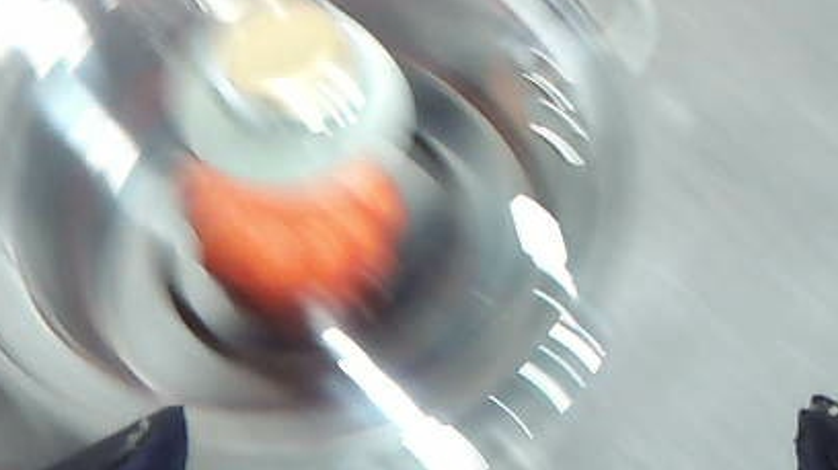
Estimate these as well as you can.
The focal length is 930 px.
For this image, determine the depth of the spot @ (x=290, y=232). Roughly is fine. Answer: 13 inches.
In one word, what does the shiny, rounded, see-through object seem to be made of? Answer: Glass
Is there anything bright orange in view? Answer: Yes, there is a blurry bright orange thing in view.
how far is the spot @ (x=502, y=159) in front of gripper along the direction its pointing
Roughly is fine. Answer: 12 inches.
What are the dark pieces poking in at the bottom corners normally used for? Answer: Gripping objects
